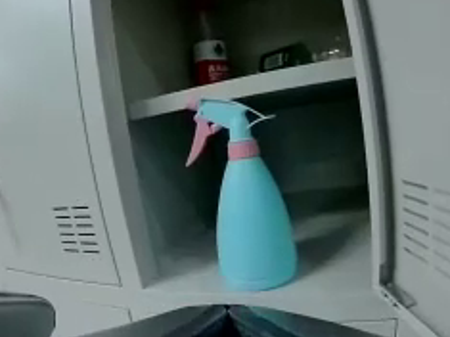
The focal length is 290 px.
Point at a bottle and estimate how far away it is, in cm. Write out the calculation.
Pixel: (253, 203)
Edge pixels: (218, 101), (262, 289)
Size in pixels = √((262 − 218)² + (289 − 101)²) = 193 px
Actual size ≈ 19.1 cm
Distance = focal length × actual size ÷ size in pixels = 290 × 19.1 ÷ 193 = 28.7 cm
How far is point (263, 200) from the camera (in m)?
0.276
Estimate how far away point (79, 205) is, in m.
0.309
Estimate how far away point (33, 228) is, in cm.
34.5
